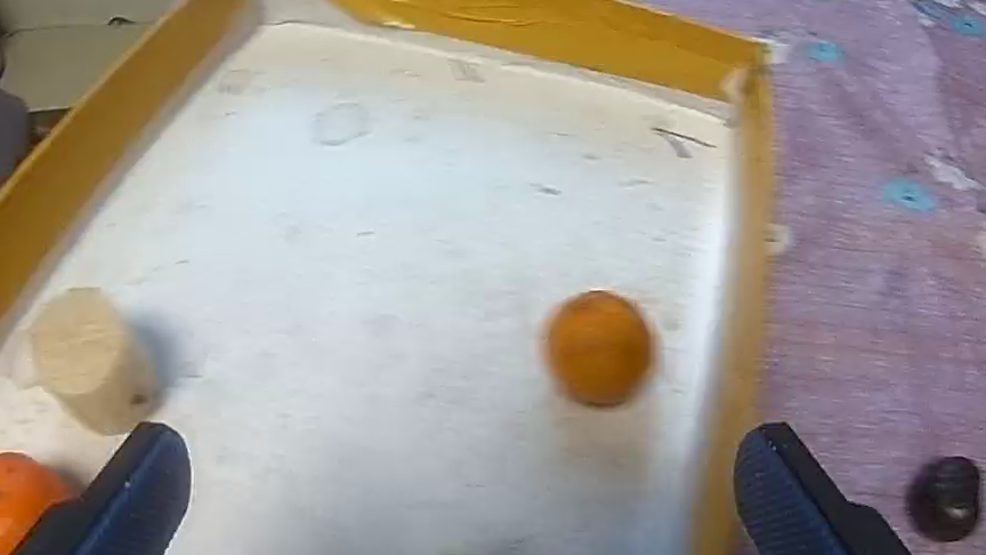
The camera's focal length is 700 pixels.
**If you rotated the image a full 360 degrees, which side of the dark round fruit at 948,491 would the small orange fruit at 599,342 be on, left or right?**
left

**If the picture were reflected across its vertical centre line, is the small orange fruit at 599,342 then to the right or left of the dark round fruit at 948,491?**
right

